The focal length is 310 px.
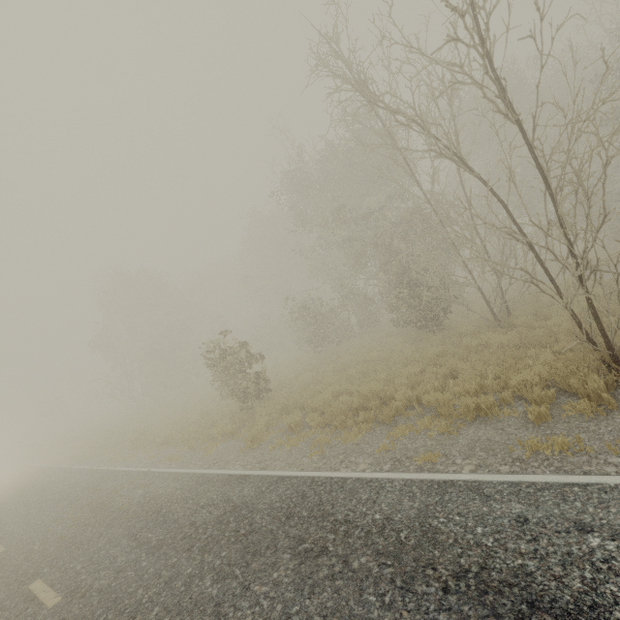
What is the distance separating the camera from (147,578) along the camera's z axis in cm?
483

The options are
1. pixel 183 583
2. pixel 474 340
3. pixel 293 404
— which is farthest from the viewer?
pixel 293 404

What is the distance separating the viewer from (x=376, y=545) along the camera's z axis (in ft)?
12.8

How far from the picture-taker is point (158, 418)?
20172mm

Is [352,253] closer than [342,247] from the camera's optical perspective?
Yes

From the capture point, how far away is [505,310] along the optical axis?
40.1 ft

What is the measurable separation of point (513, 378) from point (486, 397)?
0.73 metres

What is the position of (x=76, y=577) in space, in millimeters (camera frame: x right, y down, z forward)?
(-4207, 4816, 5574)

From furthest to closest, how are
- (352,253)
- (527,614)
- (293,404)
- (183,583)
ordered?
(352,253)
(293,404)
(183,583)
(527,614)

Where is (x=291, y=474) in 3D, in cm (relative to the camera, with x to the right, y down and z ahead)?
(-41, 353, 666)

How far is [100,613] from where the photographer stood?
175 inches

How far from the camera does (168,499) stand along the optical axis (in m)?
7.53

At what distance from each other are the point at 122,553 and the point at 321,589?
4.50 m

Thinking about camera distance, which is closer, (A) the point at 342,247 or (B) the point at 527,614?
(B) the point at 527,614

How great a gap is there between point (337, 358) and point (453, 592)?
14229 mm

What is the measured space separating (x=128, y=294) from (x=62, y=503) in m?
27.1

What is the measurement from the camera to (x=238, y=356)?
12.6 meters

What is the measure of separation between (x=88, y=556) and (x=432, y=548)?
22.0ft

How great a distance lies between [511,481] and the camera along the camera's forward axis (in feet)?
13.8

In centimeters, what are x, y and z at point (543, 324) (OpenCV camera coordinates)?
(790, 47, 1047)

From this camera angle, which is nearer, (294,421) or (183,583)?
(183,583)

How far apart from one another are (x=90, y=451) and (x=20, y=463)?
415 inches

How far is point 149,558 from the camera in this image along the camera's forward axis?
5.35m
